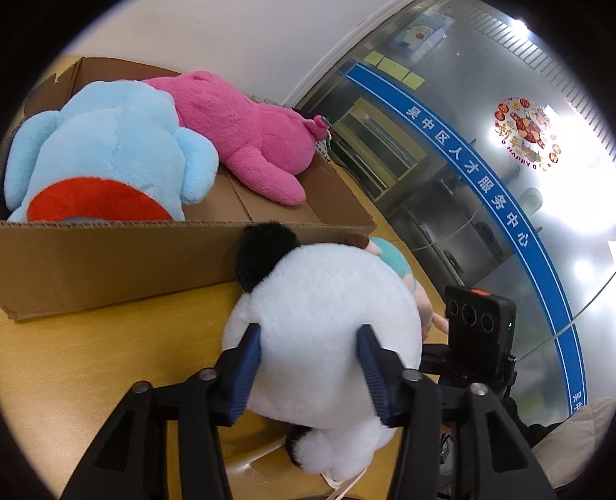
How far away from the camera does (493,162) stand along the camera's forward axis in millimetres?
589

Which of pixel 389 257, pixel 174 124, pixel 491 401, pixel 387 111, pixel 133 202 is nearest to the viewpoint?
pixel 491 401

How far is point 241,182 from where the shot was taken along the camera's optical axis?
300mm

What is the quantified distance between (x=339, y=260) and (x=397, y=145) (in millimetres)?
870

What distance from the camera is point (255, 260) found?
5.82 inches

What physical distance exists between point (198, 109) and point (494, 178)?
2.862 ft

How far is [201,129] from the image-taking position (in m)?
0.214

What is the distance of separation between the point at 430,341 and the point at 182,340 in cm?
49.4

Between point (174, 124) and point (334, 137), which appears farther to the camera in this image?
point (334, 137)

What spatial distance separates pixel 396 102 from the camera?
74.9 cm

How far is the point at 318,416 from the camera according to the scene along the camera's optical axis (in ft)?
0.395

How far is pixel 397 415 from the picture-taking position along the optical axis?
6.3 centimetres

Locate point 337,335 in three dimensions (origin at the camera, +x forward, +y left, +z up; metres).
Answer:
(0.120, -0.015, -0.036)

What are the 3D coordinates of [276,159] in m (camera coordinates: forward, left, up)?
(0.315, 0.048, 0.154)

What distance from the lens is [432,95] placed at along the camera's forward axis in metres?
0.660

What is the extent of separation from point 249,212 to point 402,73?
0.980 meters

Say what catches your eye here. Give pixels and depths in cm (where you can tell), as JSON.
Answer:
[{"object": "light blue plush", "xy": [107, 154]}, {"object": "yellow table", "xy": [96, 365]}, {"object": "glass wall", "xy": [481, 154]}, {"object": "cardboard box", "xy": [116, 257], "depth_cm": 8.7}, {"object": "white plush panda", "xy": [323, 319], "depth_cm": 12.2}, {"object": "pink plush", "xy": [247, 125], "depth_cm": 25.9}]

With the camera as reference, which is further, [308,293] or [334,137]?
[334,137]
